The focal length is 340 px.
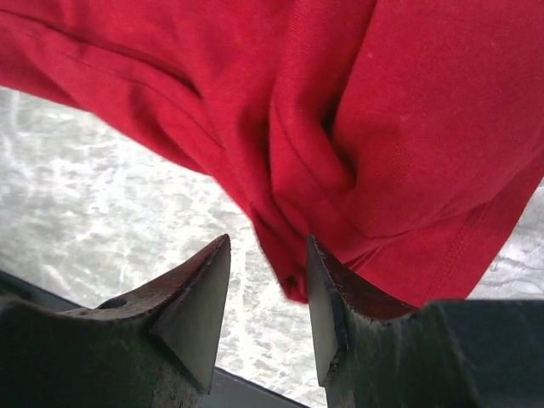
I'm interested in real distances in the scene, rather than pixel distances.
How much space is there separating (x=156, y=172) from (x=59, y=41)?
9.8 centimetres

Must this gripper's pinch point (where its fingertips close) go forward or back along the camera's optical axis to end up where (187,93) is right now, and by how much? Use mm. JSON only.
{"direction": "forward", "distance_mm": 41}

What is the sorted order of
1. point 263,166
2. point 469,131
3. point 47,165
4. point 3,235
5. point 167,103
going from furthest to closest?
1. point 3,235
2. point 47,165
3. point 167,103
4. point 263,166
5. point 469,131

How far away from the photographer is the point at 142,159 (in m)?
0.249

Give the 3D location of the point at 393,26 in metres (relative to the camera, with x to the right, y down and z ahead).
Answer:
(0.043, -0.067, 0.126)

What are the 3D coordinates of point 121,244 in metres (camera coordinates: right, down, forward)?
(-0.138, 0.037, 0.294)

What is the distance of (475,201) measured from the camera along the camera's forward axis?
0.152 m

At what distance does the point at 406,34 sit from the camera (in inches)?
4.92

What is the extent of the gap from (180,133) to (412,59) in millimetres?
136

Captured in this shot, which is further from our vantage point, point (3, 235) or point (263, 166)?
point (3, 235)

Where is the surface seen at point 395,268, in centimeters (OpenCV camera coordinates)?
(7.3, 4.1, 20.9)

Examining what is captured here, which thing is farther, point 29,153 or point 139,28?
point 29,153

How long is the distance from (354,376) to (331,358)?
14 mm

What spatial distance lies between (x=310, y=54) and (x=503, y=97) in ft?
0.249

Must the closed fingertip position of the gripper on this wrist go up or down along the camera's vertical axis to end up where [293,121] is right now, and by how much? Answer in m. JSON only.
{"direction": "up", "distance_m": 0.055}

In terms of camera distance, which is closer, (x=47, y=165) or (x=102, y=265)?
(x=47, y=165)

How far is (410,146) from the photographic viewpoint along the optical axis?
0.138m

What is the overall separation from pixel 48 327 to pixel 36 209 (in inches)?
13.38

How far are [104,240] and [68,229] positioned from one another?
41 mm

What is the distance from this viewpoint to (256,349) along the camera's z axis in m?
0.294

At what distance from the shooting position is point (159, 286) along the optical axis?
9.0 centimetres

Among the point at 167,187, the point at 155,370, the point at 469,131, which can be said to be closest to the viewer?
the point at 155,370

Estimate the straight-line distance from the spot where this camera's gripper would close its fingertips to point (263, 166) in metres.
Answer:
0.041

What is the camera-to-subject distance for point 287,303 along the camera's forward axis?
261 millimetres

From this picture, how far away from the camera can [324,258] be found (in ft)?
0.374

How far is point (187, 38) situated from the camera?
0.160m

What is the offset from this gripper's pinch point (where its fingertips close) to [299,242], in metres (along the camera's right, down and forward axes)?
(0.016, 0.002, 0.023)
